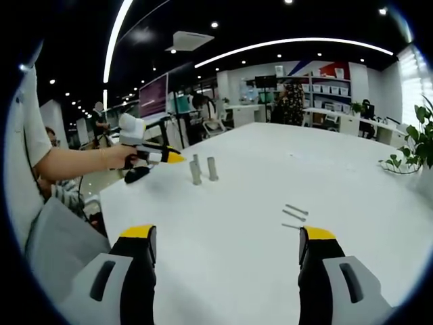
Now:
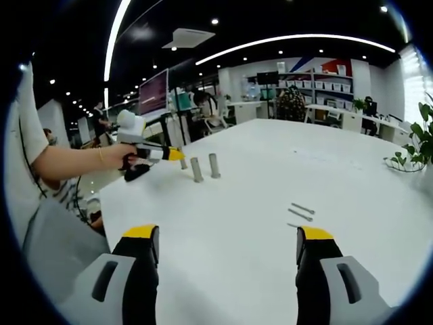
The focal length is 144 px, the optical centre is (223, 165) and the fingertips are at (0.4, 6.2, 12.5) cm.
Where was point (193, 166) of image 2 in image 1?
[191, 169]
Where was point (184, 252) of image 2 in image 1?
[181, 251]
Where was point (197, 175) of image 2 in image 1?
[195, 178]
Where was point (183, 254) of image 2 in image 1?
[180, 253]
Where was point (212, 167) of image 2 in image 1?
[210, 170]
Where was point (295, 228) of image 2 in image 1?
[294, 228]
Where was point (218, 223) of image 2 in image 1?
[216, 223]
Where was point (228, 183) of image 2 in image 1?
[225, 185]
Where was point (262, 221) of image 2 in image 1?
[258, 221]
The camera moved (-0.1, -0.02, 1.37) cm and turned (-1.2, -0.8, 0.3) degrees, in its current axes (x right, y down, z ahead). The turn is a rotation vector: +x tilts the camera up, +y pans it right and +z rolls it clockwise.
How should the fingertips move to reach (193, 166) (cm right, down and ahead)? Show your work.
Match in image 1: (191, 169)
Lens distortion: small
Without the rotation = (191, 169) rotated by (1.2, 0.8, -0.3) degrees = (193, 166)
Parallax in x = 193 - 193 = 0 px, too small to triangulate
Depth ≈ 35.9 cm
Right of the camera ≈ -7.7 cm
Down from the camera ≈ 0.4 cm
Offset = (right, down, depth) - fingertips = (-7.7, 0.4, 35.9) - (0.4, 6.2, 12.5) = (-8.1, -5.8, 23.4) cm
Is that point where the fingertips would close? no
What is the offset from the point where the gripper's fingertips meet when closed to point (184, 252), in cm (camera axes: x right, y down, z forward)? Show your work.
Match in image 1: (181, 251)
Lens distortion: too large to triangulate
Depth ≈ 19.1 cm
Right of the camera ≈ -6.2 cm
Down from the camera ≈ 13.8 cm
Offset = (right, down, depth) - fingertips = (-6.2, 13.8, 19.1) - (0.4, 6.2, 12.5) = (-6.6, 7.6, 6.6) cm
Is that point where the fingertips would close? no
